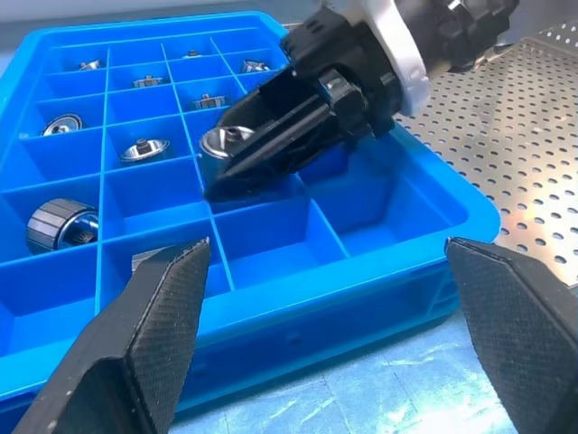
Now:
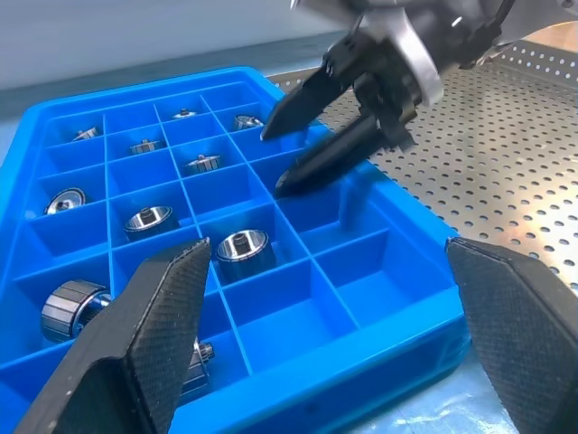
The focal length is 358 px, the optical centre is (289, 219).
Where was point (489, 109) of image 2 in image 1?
[511, 79]
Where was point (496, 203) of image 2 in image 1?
[506, 169]
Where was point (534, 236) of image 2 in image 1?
[541, 205]
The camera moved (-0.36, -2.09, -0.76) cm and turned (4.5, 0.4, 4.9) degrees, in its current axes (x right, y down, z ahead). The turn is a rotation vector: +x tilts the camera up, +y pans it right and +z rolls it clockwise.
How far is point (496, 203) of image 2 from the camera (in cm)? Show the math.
Same point in image 1: (506, 169)
Lens distortion: small
With the camera's turn undone = (506, 169) rotated by (-4.5, -0.4, -4.9) degrees = (497, 180)
Disparity in y = 180 - 203 = -23 px
Pixels from centre = 180 - 219 = -39 px
Depth = (focal length * move down - pixels from centre * move ahead) / disparity = (358 * (-2.09) - (-39) * (-0.76)) / (-23) = (-748.22 - 29.64) / (-23) = -777.86 / (-23) = 33.8 cm
